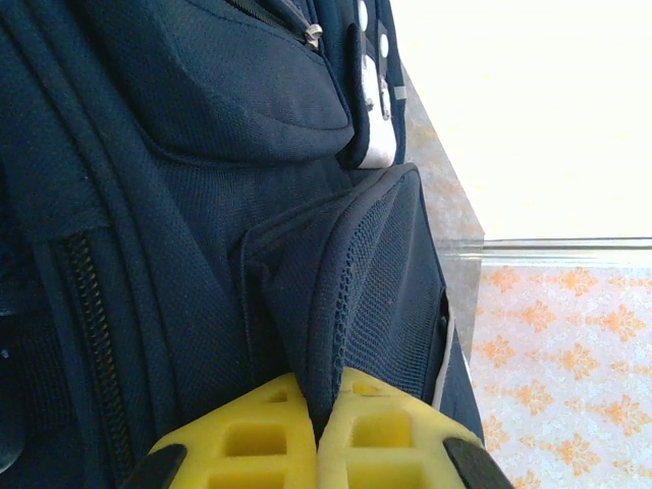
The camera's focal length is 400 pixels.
Of the spot at x=528, y=440 and the spot at x=123, y=29, the one with the larger depth is the spot at x=528, y=440.
Of the spot at x=138, y=127 and the spot at x=484, y=347, the one with the larger depth is the spot at x=484, y=347.
The camera is separated from the spot at x=35, y=360 by 7.7 cm.
The spot at x=35, y=360 and the spot at x=203, y=132 sit about 5.8 cm from each other.
From where the picture was taken, the spot at x=254, y=396 is about 7.8 cm away.
The estimated depth of the spot at x=203, y=132 from the camera is 9.3 cm.
Measured point to point, the spot at x=254, y=396 and the spot at x=138, y=127 are 6.0 cm apart.
The distance from the spot at x=123, y=29 to the spot at x=528, y=440 is 77.8 cm.
